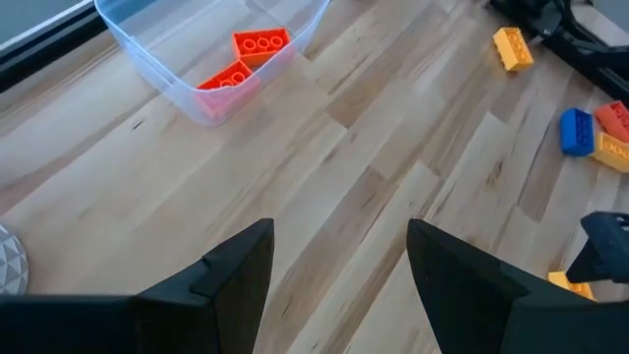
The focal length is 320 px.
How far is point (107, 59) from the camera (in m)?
0.330
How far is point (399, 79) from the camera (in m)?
0.419
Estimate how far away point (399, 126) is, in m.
0.394
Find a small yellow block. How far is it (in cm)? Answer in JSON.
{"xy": [516, 57], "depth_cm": 46.4}
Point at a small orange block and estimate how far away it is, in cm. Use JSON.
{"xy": [612, 113], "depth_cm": 47.3}
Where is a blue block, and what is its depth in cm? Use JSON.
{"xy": [577, 121], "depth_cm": 44.8}
